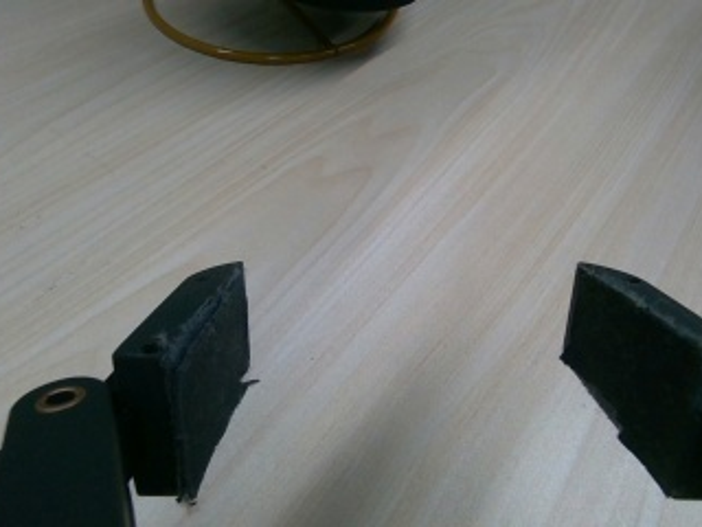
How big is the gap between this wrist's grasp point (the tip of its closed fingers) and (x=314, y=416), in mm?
68

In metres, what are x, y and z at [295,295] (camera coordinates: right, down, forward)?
(-0.021, 0.012, 0.185)

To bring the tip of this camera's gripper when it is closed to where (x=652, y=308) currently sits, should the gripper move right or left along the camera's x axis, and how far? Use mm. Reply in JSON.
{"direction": "right", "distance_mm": 37}

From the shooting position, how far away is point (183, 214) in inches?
8.04

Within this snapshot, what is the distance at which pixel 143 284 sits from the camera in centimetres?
18.4

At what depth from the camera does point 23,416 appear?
64mm

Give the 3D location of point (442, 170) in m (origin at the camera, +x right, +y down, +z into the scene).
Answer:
(0.044, -0.045, 0.227)

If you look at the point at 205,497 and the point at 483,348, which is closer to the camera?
the point at 205,497

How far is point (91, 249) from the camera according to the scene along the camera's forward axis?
0.192 metres

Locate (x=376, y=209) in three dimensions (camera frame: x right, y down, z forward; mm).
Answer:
(11, -24, 211)

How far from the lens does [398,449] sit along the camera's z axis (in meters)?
0.154

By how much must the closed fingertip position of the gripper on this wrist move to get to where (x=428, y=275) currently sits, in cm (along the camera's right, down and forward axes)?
(1.8, -0.3, 8.0)

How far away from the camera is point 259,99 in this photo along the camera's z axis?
249 millimetres

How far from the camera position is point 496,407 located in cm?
16.3

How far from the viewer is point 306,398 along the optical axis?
6.39 inches

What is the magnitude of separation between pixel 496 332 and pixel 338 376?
6.2 centimetres

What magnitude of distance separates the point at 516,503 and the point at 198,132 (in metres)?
0.206

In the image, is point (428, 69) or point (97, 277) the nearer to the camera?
point (97, 277)

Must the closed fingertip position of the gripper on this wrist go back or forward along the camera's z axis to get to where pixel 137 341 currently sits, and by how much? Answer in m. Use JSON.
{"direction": "back", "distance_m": 0.042}

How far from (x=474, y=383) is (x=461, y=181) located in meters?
0.099

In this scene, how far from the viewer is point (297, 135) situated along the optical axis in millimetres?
236

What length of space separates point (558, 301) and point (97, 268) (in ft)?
0.597

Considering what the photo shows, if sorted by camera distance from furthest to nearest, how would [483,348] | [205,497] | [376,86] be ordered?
[376,86] > [483,348] > [205,497]

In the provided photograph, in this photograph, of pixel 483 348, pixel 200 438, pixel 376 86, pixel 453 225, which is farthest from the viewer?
pixel 376 86

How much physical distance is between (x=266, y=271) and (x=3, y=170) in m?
0.130

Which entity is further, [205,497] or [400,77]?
[400,77]

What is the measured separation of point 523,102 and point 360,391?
18.8cm
